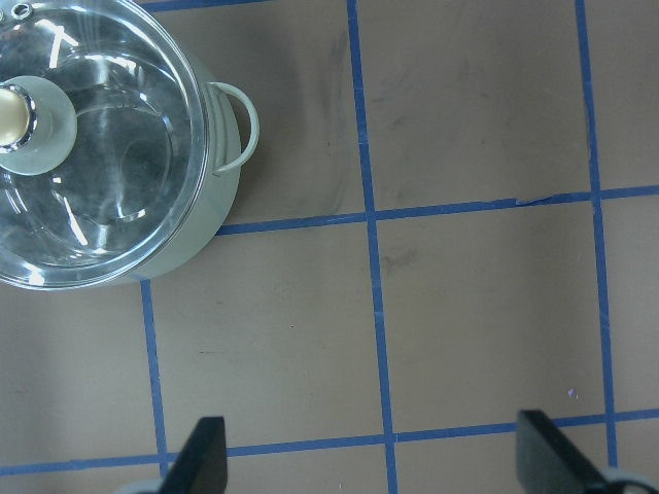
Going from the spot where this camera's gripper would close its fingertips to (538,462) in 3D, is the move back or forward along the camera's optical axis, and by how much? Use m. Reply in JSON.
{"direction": "back", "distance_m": 0.030}

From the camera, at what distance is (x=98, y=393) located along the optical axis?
0.511 m

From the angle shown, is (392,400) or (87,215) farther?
(392,400)

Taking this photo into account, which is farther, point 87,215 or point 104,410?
point 104,410

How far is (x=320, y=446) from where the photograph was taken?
512mm

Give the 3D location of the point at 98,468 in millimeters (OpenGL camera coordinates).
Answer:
(-258, -245, -515)

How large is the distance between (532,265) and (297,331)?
0.851ft

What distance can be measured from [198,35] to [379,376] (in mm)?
406

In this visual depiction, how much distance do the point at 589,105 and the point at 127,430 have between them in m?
0.600

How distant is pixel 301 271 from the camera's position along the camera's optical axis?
50.4 cm

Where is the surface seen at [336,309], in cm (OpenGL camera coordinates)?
(0.0, -7.0, -50.6)

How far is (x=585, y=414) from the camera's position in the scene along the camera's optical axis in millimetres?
508

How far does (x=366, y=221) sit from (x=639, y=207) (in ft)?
0.947

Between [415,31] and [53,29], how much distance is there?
337mm

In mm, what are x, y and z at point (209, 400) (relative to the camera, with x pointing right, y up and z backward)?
(-135, -169, -511)

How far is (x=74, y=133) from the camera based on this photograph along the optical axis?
35.2 centimetres

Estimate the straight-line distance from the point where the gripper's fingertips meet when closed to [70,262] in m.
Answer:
0.328

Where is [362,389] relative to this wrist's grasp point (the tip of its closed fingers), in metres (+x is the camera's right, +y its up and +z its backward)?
(0.018, -0.096, -0.349)

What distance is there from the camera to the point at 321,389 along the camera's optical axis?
509mm

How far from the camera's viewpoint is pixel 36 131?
32.5 cm

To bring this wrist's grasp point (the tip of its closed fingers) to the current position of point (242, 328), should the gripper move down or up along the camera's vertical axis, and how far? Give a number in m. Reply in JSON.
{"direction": "down", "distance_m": 0.031}

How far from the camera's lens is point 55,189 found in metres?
0.414

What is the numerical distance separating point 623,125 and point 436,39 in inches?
8.48

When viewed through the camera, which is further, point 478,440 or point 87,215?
point 478,440

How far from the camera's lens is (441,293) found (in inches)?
19.85
